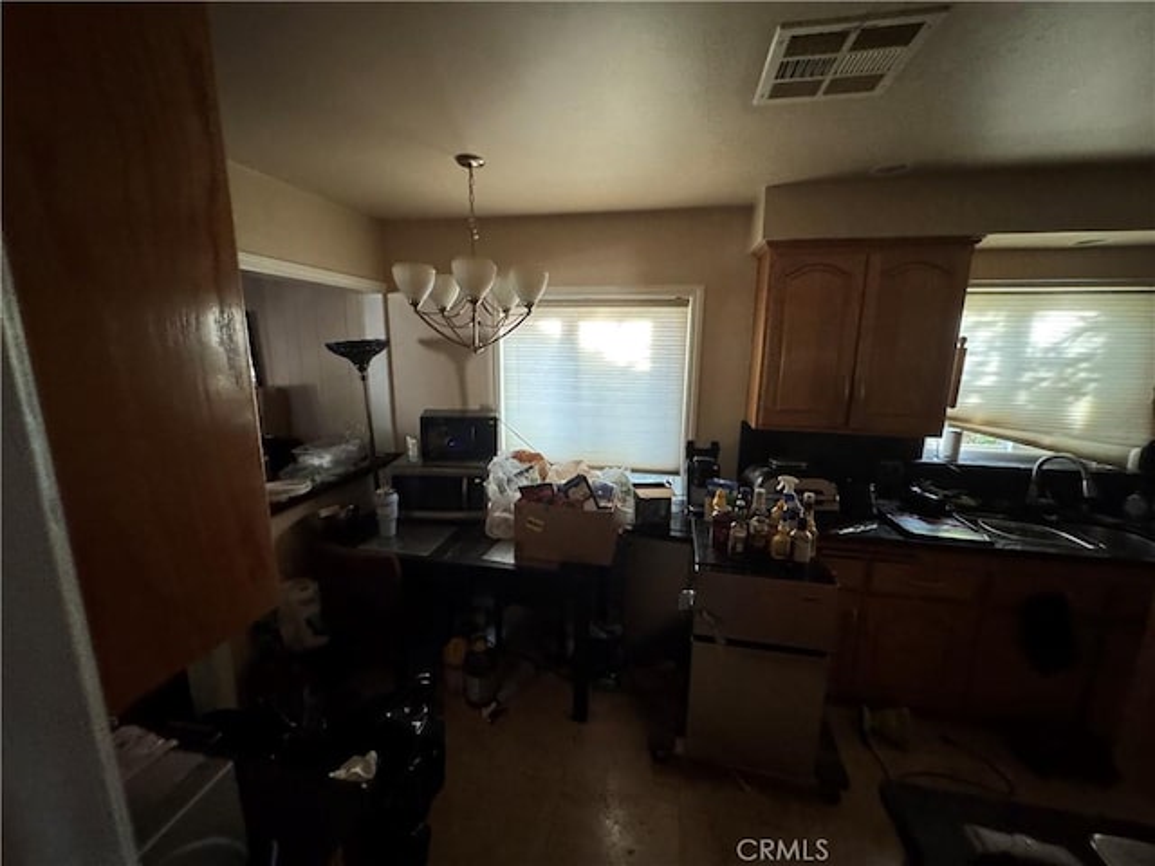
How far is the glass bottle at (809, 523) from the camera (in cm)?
181.2
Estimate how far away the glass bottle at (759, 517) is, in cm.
176.3
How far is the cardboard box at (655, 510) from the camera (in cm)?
220.7
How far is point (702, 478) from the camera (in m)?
2.385
